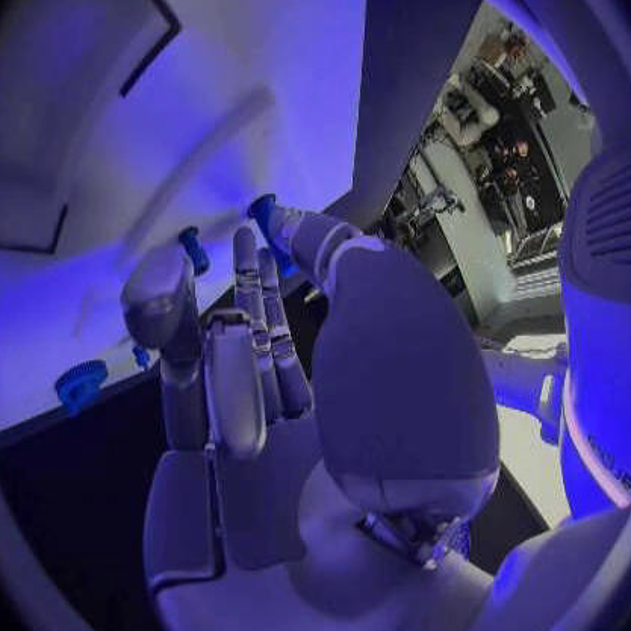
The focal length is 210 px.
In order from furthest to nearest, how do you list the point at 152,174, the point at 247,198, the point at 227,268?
the point at 227,268, the point at 247,198, the point at 152,174

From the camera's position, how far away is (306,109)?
0.274 ft

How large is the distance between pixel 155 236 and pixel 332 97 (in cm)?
11.1

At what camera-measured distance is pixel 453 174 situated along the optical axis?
2.05m

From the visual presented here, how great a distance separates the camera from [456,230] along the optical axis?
2300mm

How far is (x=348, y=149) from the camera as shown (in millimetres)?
141

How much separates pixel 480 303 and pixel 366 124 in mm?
3339

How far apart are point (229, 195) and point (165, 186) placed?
0.122ft

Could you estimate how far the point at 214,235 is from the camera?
0.12m

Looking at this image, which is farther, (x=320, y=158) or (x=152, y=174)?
(x=320, y=158)

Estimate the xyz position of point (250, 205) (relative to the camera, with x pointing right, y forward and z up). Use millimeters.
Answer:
(-43, 121, 57)

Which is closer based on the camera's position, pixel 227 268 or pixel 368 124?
pixel 368 124

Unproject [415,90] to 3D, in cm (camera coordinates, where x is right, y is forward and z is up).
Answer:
(8.0, 11.0, 14.3)

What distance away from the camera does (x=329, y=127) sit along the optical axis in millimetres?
106

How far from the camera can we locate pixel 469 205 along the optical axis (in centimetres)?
207.9

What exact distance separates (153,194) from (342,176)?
0.535 feet

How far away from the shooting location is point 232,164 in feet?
0.27

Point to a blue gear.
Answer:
(80,383)
